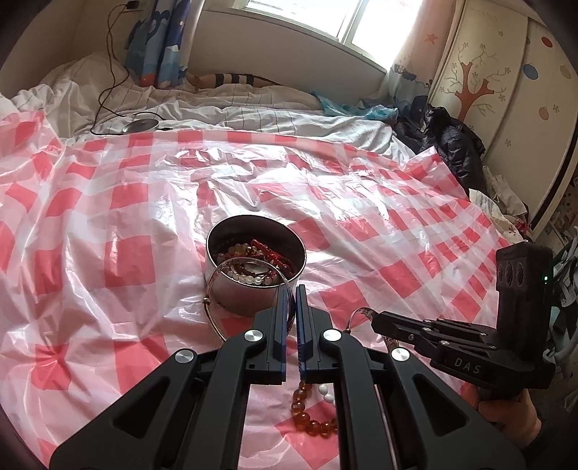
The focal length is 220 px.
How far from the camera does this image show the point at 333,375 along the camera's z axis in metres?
0.07

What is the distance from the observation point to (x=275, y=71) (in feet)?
2.85

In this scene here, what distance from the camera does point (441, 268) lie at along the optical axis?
1.117 feet

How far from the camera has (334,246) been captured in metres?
0.30

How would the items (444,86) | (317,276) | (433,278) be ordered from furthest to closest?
(444,86) > (433,278) > (317,276)

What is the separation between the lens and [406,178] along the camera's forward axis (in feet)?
2.27

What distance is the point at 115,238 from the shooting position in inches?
7.53

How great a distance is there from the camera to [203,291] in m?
0.20

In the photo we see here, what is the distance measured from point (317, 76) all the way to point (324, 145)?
2.422ft

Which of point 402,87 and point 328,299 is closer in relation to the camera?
point 328,299

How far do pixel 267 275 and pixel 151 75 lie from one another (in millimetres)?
809

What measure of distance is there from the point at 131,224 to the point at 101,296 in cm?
9.3

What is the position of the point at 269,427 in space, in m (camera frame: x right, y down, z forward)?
(-0.014, 0.150, 0.127)

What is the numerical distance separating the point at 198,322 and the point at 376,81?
1536 mm

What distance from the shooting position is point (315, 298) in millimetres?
235

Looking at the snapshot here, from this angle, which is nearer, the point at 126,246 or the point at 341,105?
the point at 126,246

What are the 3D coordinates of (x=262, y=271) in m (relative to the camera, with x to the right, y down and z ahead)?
(-0.023, 0.033, 0.208)

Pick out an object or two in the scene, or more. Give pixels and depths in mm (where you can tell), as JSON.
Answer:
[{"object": "round metal tin", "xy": [253, 267], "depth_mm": 212}, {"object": "plastic sheet", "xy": [126, 224], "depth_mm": 208}, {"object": "painted wardrobe", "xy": [505, 90]}, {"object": "thin silver bangle", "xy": [217, 285]}]
